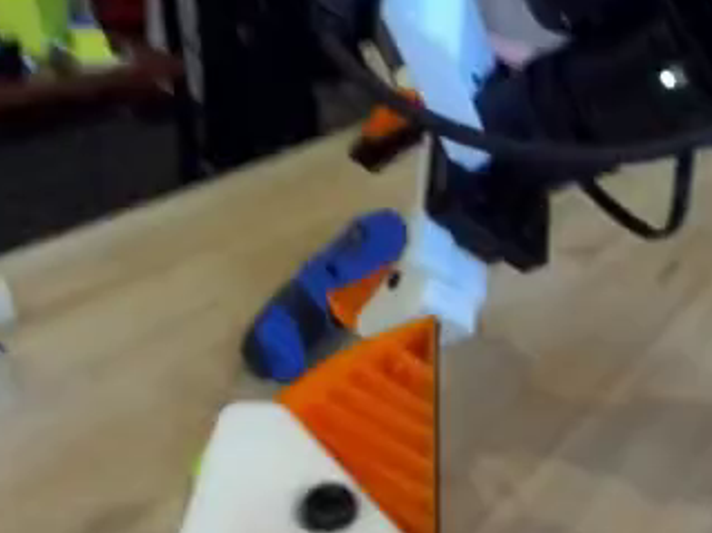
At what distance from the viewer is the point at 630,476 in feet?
1.44

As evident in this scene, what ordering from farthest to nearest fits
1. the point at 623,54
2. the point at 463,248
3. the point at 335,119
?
the point at 335,119 > the point at 463,248 > the point at 623,54

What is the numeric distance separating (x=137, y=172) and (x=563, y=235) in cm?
233.8

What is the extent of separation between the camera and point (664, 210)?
768mm

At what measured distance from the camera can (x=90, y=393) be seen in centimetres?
50.6

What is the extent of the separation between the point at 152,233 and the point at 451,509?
0.39m

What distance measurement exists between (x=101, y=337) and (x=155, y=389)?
75 mm

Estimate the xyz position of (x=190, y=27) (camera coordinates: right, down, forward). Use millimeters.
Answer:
(-500, -729, 2597)

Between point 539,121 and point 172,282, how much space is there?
369 millimetres

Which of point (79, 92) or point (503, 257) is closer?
point (503, 257)

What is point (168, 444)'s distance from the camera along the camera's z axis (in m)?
0.47

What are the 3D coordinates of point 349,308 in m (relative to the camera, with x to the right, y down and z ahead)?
(-0.004, 0.029, 0.545)

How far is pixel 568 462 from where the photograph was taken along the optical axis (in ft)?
1.48

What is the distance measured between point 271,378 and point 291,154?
0.39 m

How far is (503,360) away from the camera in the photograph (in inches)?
21.22

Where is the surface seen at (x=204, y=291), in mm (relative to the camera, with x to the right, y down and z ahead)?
(-112, 19, 617)

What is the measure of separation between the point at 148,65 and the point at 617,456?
132.3cm

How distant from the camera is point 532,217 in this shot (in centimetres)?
38.1

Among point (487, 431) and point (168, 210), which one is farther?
point (168, 210)

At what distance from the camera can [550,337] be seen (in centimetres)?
56.5

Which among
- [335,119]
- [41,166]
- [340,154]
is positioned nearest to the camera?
[340,154]

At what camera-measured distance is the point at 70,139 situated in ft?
10.26
